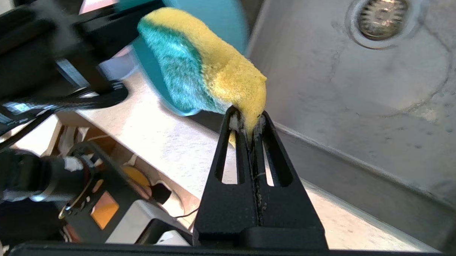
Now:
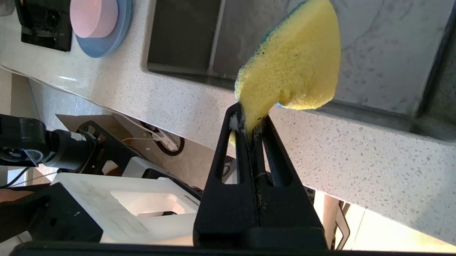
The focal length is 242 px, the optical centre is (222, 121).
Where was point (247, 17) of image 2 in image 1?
[284, 53]
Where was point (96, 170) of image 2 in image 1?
[90, 204]
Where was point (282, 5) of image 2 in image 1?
[329, 50]
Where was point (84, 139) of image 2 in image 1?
[79, 167]
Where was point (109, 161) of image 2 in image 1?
[106, 193]
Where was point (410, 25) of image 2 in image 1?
out of view
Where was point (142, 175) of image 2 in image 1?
[145, 228]
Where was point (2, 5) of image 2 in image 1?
out of view
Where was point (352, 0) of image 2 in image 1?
[416, 65]
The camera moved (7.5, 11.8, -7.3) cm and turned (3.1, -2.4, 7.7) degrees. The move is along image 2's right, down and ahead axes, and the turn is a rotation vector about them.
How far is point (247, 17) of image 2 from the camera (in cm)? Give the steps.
Match in image 1: (284, 53)
Lens distortion: small
Corrected for the turn = (284, 53) rotated by (-3.1, 2.4, -7.7) degrees = (285, 58)
Parallax in y = 58 - 17 = 41 px
Pixels from centre = 58 - 121 = -63 px
Depth = (focal length * move down - pixels from centre * move ahead) / parallax = (242 * 11.8 - (-63) * (-7.3)) / 41 = (2855.6 - 459.9) / 41 = 2395.7 / 41 = 58.4 cm
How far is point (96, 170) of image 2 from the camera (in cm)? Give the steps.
Match in image 1: (90, 204)
Lens distortion: small
Corrected for the turn = (90, 204) rotated by (-3.1, 2.4, -7.7) degrees = (113, 233)
Parallax in y = 233 - 170 = 63 px
Pixels from centre = 233 - 121 = 112 px
Depth = (focal length * move down - pixels from centre * move ahead) / parallax = (242 * 11.8 - 112 * (-7.3)) / 63 = (2855.6 - (-817.6)) / 63 = 3673.2 / 63 = 58.3 cm
